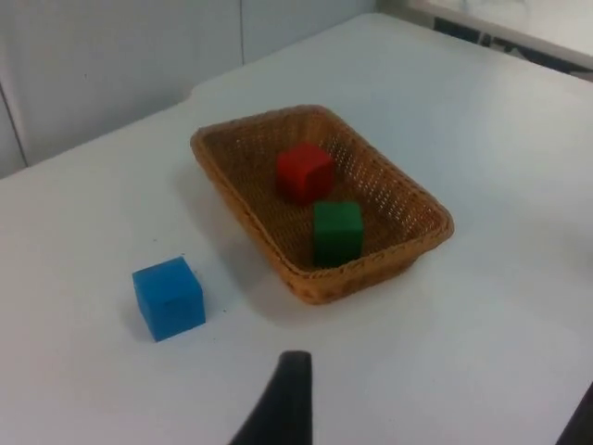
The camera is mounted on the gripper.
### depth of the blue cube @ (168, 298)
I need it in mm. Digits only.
505

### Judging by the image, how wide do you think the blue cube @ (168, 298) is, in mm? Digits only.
61

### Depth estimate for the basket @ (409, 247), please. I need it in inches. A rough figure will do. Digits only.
21

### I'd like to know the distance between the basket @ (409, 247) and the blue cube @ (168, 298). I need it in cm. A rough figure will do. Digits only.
23

